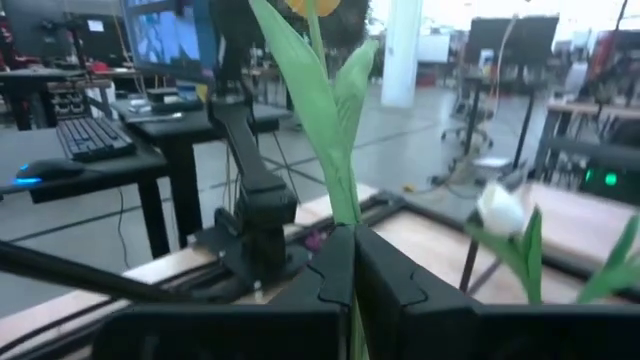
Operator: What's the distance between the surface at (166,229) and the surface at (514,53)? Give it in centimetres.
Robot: 292.4 centimetres
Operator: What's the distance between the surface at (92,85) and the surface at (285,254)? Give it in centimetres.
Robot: 327.8 centimetres
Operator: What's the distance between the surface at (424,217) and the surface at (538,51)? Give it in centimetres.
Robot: 262.2 centimetres
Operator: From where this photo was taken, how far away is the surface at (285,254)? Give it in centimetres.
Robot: 53.3 centimetres
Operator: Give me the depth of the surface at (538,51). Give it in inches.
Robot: 101.1 inches
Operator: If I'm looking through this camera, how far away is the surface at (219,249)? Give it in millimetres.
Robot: 556 millimetres
